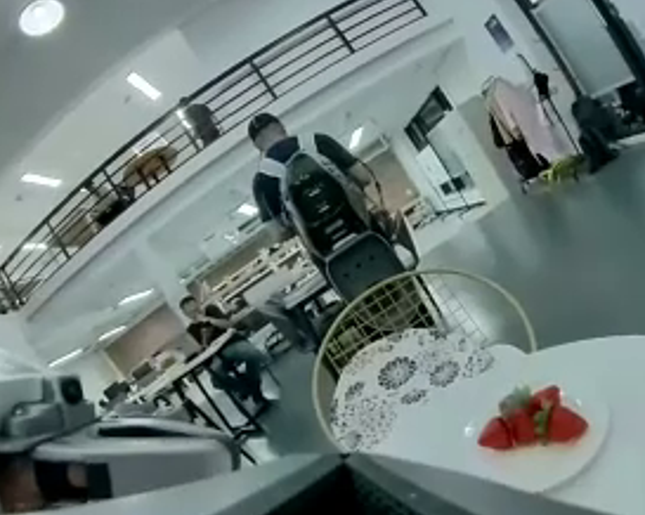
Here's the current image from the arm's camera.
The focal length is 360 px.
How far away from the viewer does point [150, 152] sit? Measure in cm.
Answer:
I'd say 461.5 cm.
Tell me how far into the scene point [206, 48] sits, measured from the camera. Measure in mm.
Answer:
Its depth is about 4292 mm.
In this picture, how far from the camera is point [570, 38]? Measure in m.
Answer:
Looks like 3.061 m.
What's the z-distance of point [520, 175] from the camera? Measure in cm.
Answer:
389.8 cm from the camera.
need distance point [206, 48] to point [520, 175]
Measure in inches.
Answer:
They're about 168.3 in apart.
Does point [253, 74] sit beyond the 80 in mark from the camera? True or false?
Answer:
True
